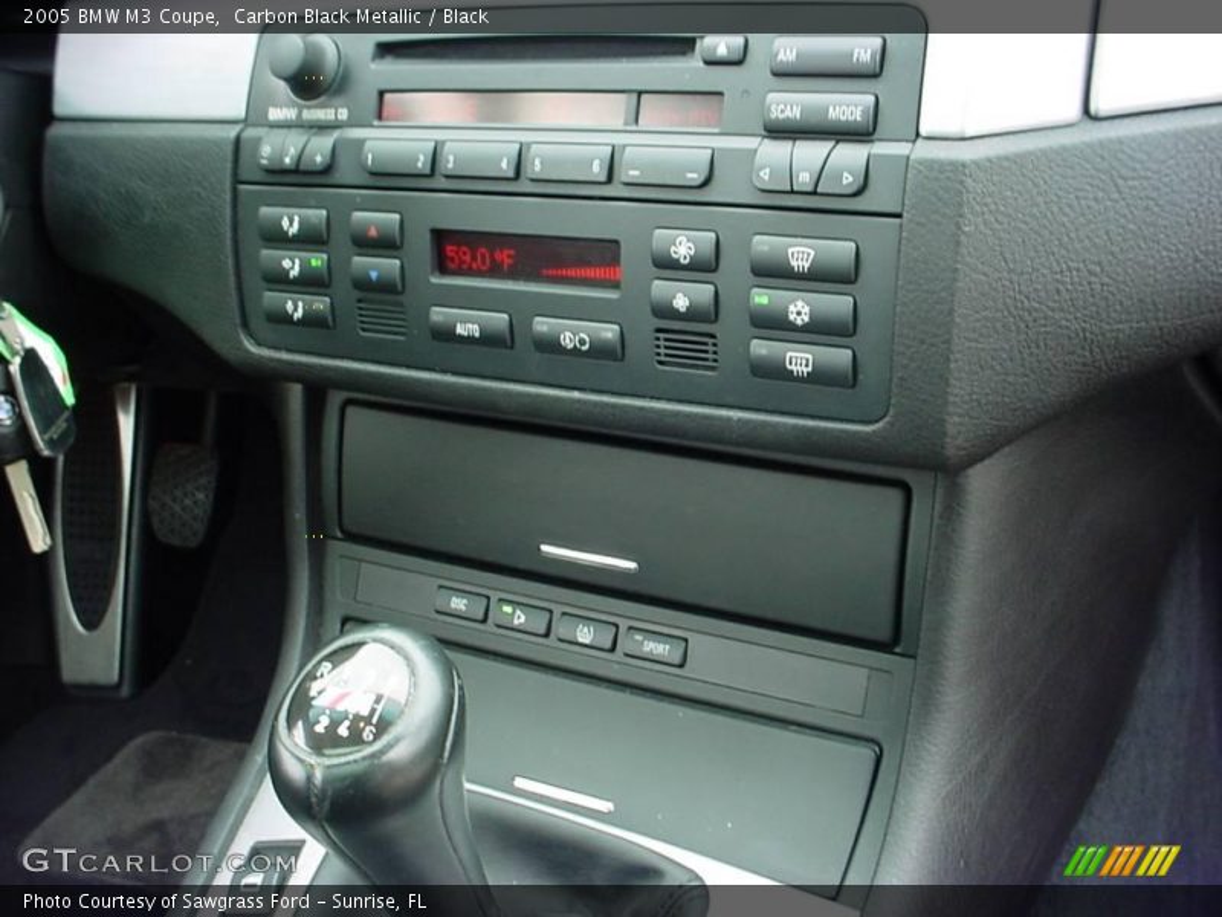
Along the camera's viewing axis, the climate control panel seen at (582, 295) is 0.697m out.
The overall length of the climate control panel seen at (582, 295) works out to 0.225m.
